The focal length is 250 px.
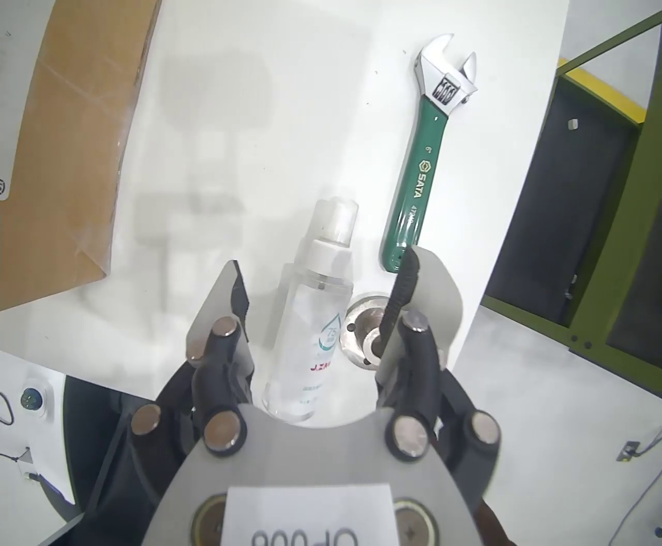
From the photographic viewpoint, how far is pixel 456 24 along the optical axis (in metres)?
0.150

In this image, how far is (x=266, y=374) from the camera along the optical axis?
0.191 metres

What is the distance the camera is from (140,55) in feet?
0.479

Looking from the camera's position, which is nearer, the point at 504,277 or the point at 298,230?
the point at 298,230

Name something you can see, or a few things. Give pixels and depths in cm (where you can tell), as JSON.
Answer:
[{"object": "green-handled adjustable wrench", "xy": [419, 170], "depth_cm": 15.7}, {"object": "clear spray bottle", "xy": [310, 331]}]

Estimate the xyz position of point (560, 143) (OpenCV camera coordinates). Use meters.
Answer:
(0.664, -0.332, 0.630)

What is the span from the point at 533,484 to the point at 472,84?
1.638m

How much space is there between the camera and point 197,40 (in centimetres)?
15.0

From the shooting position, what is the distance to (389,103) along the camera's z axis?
0.159 meters

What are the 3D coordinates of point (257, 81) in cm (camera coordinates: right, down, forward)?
(-4.2, -11.7, 15.5)

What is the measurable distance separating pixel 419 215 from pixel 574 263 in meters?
0.872

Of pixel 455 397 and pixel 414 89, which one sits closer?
pixel 455 397

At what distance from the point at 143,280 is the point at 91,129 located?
9.9 cm

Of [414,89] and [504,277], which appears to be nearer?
[414,89]

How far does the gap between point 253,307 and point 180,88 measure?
0.508ft

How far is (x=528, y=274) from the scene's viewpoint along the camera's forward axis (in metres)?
0.679

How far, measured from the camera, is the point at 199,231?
172 mm

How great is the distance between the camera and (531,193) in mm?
643
